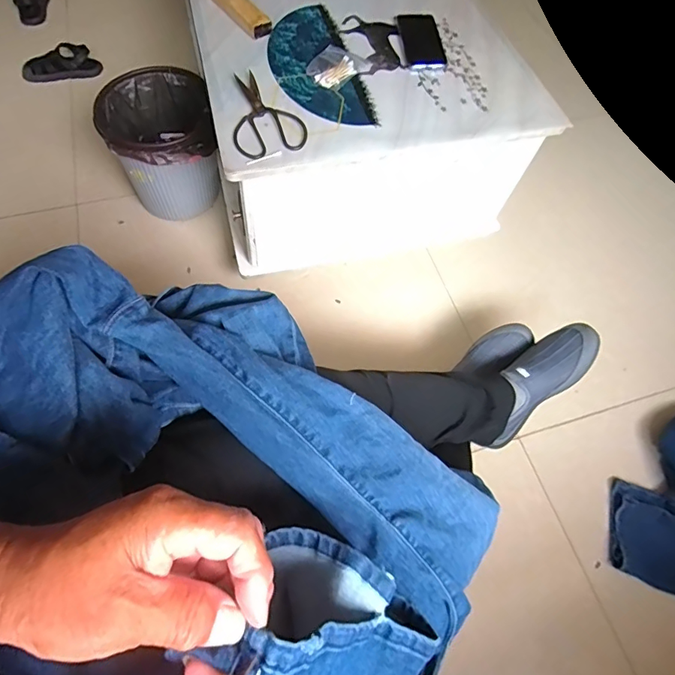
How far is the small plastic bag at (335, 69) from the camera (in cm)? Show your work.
Edge pixels: (326, 47), (368, 71)
Physical span parallel to the image plane ≈ 8.9 cm
Span in the image = sqrt((368 - 326)^2 + (71 - 47)^2) = 48 px
Focal length ≈ 460 px
Distance = focal length * physical span / span in the image = 460 * 8.9 / 48 = 85.3 cm
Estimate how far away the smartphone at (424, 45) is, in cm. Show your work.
Edge pixels: (414, 14), (428, 69)
Physical span parallel to the image plane ≈ 11.2 cm
Span in the image = sqrt((428 - 414)^2 + (69 - 14)^2) = 57 px
Distance = focal length * physical span / span in the image = 460 * 11.2 / 57 = 90.4 cm
